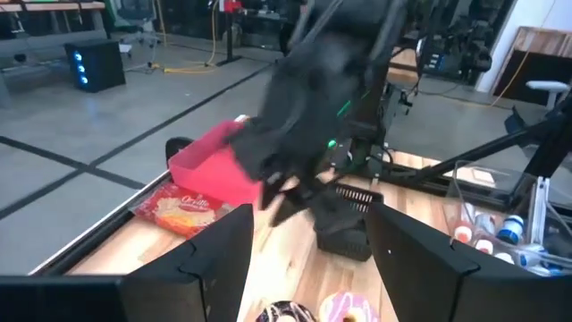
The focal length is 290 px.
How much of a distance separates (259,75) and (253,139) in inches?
170.77

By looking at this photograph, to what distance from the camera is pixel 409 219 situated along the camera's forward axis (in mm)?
89

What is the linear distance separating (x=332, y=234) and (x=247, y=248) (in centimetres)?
40.0

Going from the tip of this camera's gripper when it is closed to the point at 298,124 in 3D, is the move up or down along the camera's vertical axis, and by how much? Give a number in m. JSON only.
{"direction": "up", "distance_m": 0.048}

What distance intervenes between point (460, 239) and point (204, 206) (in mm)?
493

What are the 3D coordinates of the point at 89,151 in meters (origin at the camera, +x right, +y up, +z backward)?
(-1.512, 0.092, -2.188)

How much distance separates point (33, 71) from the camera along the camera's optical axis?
316.5cm

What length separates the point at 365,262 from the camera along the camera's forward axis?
0.498 m

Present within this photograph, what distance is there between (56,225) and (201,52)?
428.8 centimetres

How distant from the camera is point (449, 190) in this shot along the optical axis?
0.641 m

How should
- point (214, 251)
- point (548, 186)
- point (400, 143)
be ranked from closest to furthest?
point (214, 251)
point (548, 186)
point (400, 143)

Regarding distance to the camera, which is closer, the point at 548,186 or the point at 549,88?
the point at 548,186

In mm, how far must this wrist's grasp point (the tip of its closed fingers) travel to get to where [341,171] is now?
622

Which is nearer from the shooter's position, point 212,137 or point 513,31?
point 212,137

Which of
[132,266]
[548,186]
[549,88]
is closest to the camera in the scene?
[132,266]

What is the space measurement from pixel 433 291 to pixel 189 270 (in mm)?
55

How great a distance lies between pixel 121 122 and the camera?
105.58 inches

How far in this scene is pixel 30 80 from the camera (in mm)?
3278

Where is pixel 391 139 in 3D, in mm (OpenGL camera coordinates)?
(1008, 238, -2799)

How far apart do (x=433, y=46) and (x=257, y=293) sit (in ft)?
7.651

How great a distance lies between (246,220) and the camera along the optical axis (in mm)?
89

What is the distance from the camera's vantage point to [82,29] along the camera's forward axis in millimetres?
3485

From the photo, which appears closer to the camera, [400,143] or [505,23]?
[400,143]

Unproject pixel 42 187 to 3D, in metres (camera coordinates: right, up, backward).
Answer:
(-1.526, -0.148, -1.779)

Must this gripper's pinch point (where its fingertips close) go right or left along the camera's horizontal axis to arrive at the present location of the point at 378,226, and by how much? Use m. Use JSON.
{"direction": "right", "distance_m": 0.020}

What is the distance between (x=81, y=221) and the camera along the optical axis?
1.577m

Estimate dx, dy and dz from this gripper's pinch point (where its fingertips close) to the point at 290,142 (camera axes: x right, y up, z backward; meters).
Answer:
(-0.008, 0.035, -0.116)
